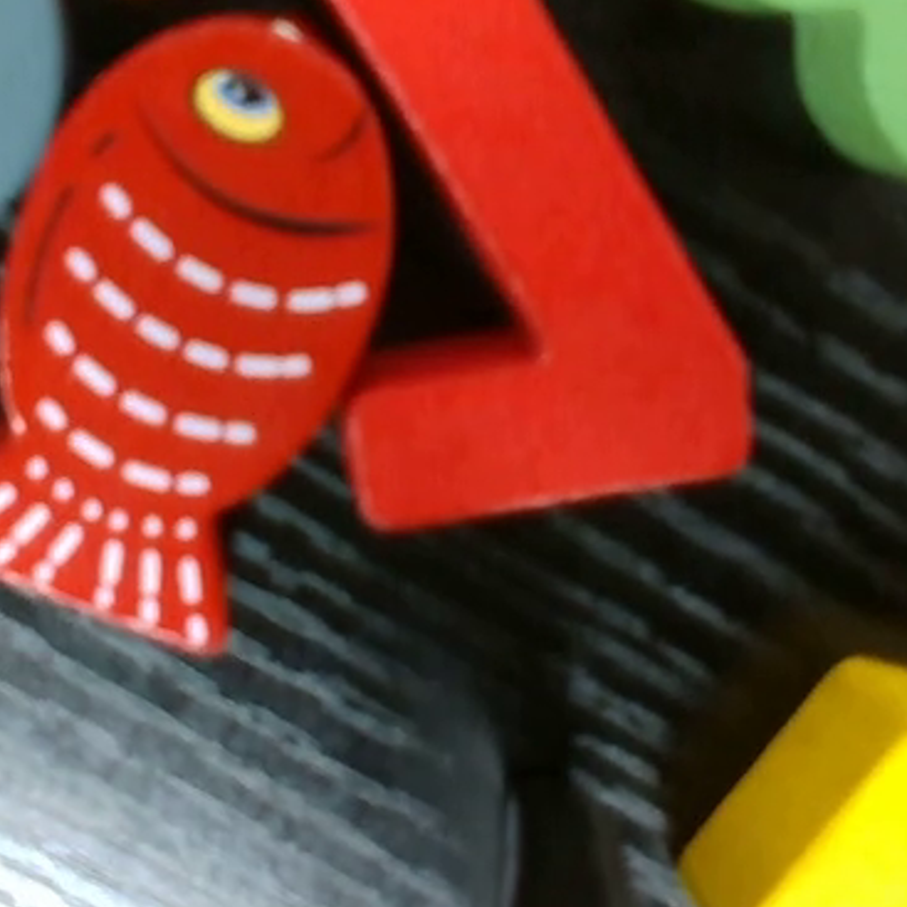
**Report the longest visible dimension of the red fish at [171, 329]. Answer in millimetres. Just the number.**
40

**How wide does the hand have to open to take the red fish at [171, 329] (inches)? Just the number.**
0.9

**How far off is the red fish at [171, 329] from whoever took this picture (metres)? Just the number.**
0.094

